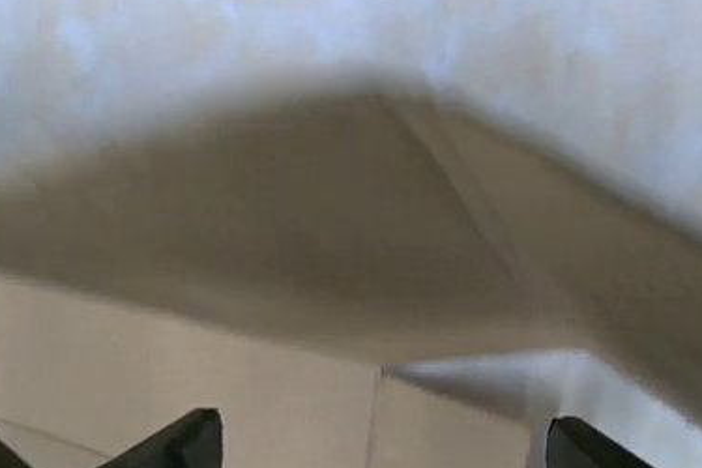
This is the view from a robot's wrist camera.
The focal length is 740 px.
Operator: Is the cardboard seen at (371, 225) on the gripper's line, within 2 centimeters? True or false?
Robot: false
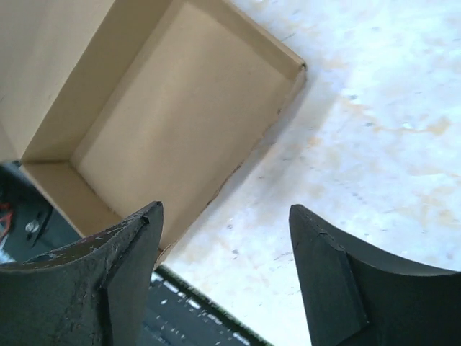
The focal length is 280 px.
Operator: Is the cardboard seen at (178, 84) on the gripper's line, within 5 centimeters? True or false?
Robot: false
